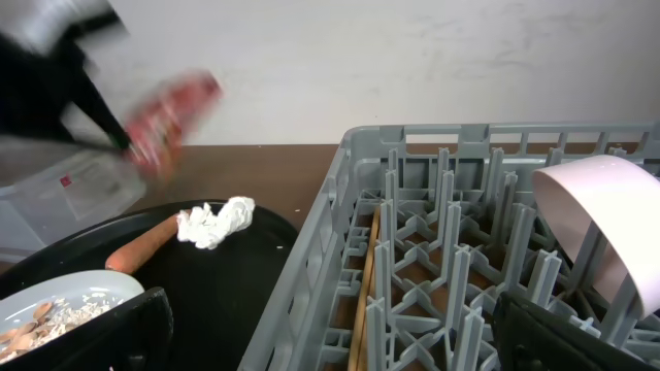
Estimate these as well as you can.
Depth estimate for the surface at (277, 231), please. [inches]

Roughly 15.6 in

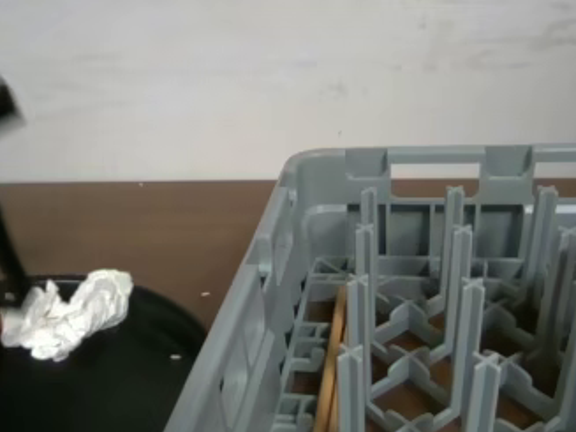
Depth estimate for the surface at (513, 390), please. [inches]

Roughly 12.4 in

